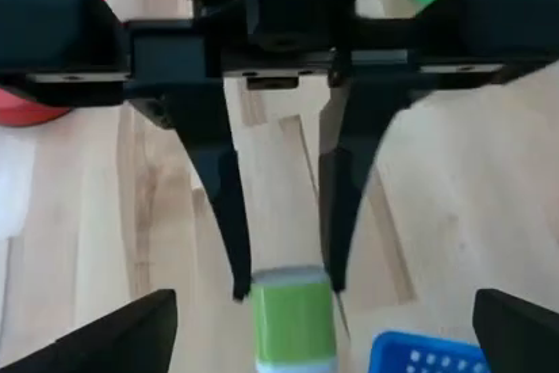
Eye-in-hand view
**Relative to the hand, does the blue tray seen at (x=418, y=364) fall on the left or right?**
For the blue tray seen at (x=418, y=364), it's right.

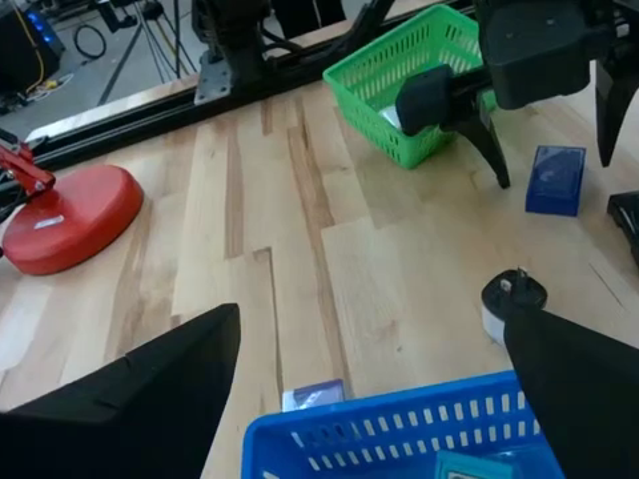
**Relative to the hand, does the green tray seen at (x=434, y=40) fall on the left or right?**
For the green tray seen at (x=434, y=40), it's right.

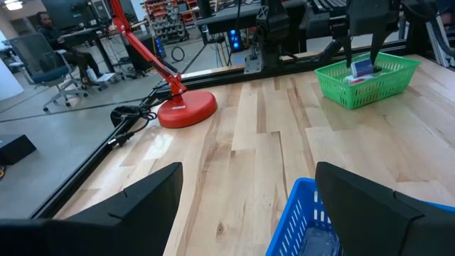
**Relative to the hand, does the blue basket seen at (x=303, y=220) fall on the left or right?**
For the blue basket seen at (x=303, y=220), it's right.

